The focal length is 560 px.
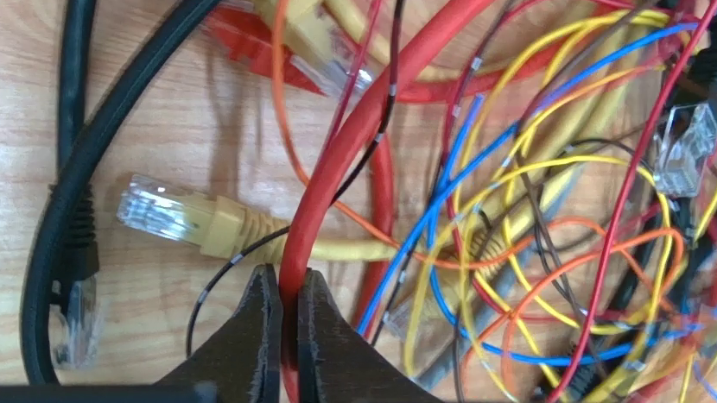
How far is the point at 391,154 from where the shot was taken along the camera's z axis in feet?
0.541

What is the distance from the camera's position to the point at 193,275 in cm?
14.6

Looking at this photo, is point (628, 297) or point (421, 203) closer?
point (421, 203)

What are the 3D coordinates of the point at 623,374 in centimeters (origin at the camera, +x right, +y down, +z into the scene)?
(9.8, 6.5, 22.0)

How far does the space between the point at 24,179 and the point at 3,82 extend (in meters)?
0.022

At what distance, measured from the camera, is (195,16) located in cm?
12.0

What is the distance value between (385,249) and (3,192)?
0.331ft

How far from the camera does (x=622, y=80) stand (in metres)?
0.193

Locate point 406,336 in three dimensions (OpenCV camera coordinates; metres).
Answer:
(0.015, 0.043, 0.180)

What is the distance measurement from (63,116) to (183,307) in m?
0.058

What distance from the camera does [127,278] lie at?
138mm

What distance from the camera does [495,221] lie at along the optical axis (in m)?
0.182

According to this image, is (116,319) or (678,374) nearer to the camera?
(116,319)

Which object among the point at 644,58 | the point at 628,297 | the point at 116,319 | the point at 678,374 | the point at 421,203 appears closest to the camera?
the point at 116,319

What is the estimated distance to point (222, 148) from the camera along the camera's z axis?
0.473 feet

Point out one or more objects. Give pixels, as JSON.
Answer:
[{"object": "thick red cable", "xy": [408, 66]}, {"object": "clear plug", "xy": [188, 219]}]

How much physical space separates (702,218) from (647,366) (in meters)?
0.059

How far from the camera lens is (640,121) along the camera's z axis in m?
0.209
